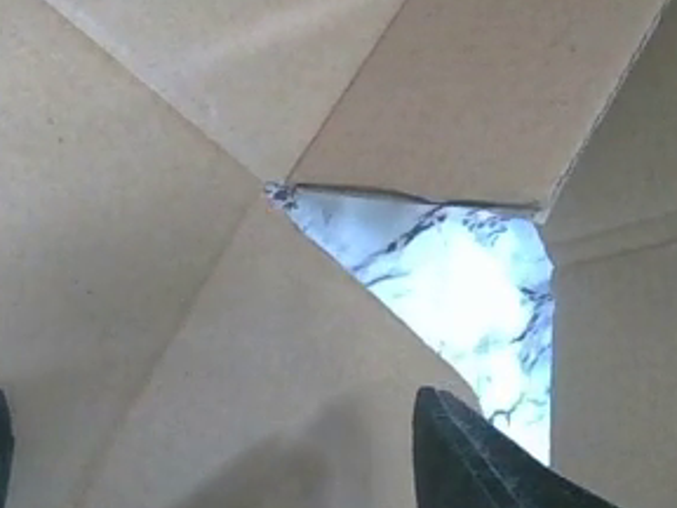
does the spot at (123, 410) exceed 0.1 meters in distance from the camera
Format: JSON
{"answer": true}
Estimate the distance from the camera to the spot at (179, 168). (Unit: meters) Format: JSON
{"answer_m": 0.165}
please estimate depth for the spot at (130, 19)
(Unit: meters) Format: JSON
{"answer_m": 0.164}
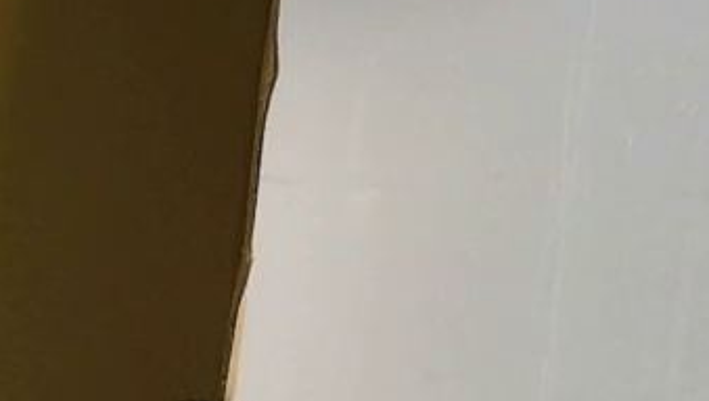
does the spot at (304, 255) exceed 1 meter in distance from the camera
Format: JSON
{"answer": false}
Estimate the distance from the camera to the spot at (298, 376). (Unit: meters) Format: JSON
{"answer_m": 0.562}
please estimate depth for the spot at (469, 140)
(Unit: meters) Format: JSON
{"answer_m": 0.556}
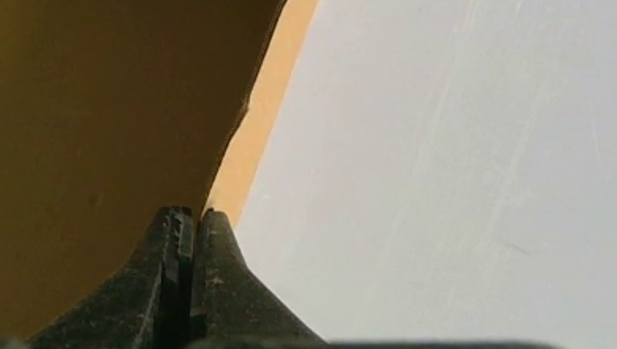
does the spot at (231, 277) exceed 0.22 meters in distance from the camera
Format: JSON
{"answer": false}
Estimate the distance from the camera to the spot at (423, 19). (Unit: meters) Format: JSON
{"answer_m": 0.549}
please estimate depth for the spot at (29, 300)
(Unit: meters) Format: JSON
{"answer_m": 0.197}
